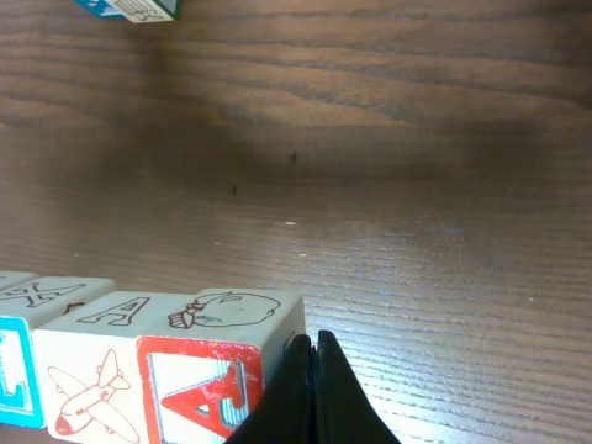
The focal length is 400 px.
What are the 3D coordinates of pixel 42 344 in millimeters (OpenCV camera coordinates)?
(-58, 28, 92)

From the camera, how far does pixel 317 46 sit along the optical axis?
21.1 centimetres

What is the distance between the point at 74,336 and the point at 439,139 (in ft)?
0.548

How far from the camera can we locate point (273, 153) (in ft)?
0.706

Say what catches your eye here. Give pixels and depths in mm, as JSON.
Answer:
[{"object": "white airplane block", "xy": [90, 382], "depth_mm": 89}]

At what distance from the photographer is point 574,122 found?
17.2 centimetres

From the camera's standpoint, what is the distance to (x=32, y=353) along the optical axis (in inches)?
3.67

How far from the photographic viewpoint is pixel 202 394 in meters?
0.081

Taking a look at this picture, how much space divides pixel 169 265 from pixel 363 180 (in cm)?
12.0

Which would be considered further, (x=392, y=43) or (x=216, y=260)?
(x=216, y=260)

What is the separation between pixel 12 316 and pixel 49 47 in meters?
0.247

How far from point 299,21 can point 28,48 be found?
198 mm

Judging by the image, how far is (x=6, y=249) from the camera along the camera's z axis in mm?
273

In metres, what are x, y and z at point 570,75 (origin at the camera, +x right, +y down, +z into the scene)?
(0.121, -0.065, 0.173)

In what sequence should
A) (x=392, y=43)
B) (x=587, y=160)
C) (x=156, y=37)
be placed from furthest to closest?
(x=156, y=37)
(x=392, y=43)
(x=587, y=160)

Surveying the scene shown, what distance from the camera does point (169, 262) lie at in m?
0.231

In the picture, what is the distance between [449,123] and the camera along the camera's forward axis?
18.8cm

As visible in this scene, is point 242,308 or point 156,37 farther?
point 156,37
